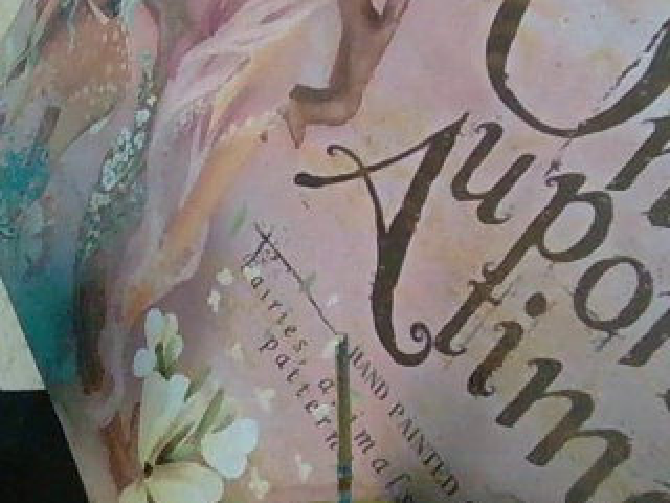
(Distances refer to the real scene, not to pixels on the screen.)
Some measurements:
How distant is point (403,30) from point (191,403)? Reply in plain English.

The segment joining point (191,403) and point (403,30) has a length of 6.6cm.

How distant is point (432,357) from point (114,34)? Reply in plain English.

The segment joining point (114,34) and point (432,357) has a length of 10.3cm.

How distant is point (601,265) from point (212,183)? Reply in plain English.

The segment joining point (212,183) and point (601,265) has a length of 7.1cm.

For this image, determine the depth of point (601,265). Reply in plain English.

Measured from the camera, point (601,265) is 8.9cm away.

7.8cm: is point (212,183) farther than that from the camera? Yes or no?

Yes

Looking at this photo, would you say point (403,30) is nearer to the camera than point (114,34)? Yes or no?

Yes

